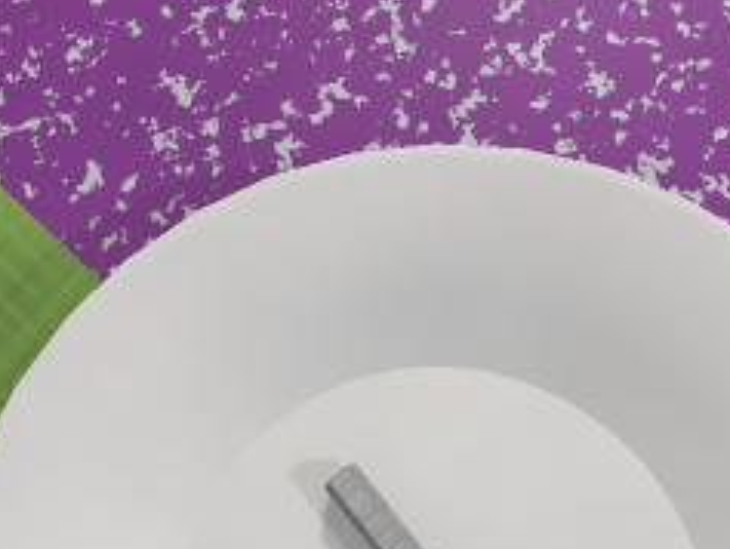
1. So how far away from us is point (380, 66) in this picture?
19.0 centimeters
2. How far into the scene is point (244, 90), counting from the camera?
19.3 centimeters
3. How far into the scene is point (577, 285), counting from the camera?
15.6 centimeters
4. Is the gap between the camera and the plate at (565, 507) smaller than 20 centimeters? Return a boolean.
true
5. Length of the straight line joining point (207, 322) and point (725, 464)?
11.1 centimeters
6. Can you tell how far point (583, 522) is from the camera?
15.1 centimeters
